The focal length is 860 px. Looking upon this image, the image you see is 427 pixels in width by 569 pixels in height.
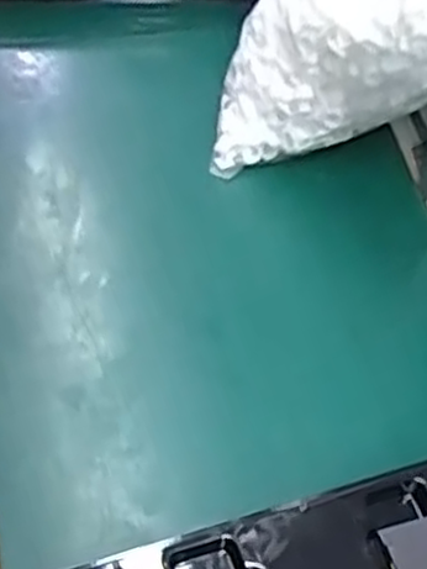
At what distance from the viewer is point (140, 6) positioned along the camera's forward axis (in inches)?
26.63

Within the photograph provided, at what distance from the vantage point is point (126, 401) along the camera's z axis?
0.462m

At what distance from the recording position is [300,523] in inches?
14.05

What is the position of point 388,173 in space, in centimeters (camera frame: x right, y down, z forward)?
(11.3, -6.9, 58.7)

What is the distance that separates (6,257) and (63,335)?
6.1 cm

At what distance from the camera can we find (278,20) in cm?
53.4

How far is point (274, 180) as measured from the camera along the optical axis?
1.903ft

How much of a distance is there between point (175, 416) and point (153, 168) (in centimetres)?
18.6

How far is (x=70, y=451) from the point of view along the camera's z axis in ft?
1.438

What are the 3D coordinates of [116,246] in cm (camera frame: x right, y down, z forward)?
(-6.0, -2.2, 53.6)

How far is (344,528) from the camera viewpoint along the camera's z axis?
1.181ft

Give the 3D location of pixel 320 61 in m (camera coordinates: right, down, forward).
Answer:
(0.059, -0.123, 0.521)

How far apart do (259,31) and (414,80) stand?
99 millimetres

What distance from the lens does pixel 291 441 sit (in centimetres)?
47.9

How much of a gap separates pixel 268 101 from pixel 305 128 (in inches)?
1.11

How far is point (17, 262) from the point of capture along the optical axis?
50.6cm

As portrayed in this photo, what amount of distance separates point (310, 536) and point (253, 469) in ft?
0.348
